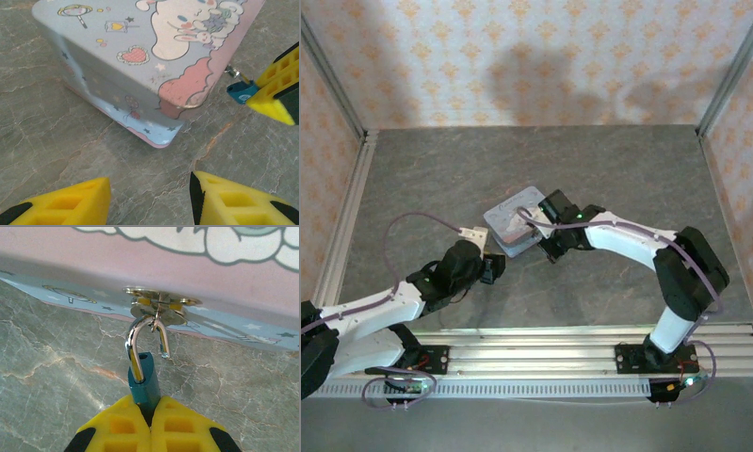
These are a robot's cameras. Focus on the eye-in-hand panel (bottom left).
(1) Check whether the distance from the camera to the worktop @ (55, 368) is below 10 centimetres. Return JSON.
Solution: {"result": false}
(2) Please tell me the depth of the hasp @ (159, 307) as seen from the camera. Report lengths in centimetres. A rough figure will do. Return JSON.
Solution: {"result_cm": 6}
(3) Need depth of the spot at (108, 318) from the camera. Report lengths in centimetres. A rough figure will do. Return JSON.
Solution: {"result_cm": 14}
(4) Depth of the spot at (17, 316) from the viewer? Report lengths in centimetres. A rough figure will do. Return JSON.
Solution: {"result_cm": 14}
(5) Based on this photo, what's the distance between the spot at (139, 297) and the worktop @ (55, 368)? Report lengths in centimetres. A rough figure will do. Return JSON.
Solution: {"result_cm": 12}
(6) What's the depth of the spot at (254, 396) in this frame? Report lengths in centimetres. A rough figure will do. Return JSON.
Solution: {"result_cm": 14}
